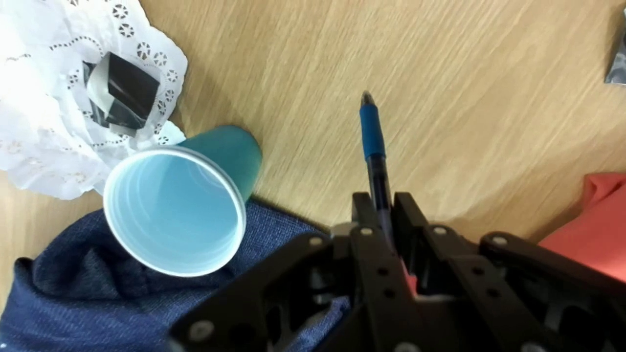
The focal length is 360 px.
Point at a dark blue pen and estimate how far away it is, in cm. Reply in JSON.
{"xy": [370, 121], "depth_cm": 19.8}
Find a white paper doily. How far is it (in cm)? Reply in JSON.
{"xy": [61, 152], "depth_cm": 33.7}
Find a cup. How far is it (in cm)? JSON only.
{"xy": [179, 187], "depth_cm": 30.0}
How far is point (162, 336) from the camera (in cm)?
36.0
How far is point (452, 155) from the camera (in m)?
0.344
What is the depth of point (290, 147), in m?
0.352
